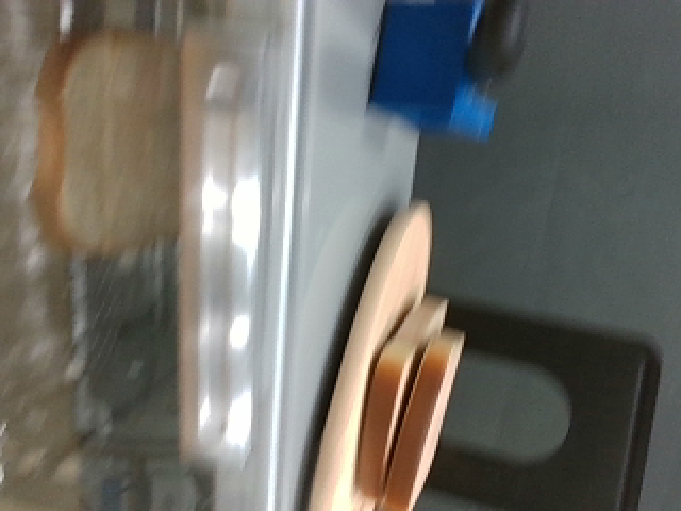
<question>Estimate how far from the lens the surface at (660,475) is. Use m. Roughly is fine. Just the number.</question>
<answer>0.53</answer>
<question>Estimate how far from the lens the surface at (88,216) is. Use m. Roughly is fine. Just the number.</question>
<answer>0.27</answer>
<question>Estimate how far from the lens the surface at (343,213) is. Use m. Roughly is fine. Just the number.</question>
<answer>0.27</answer>
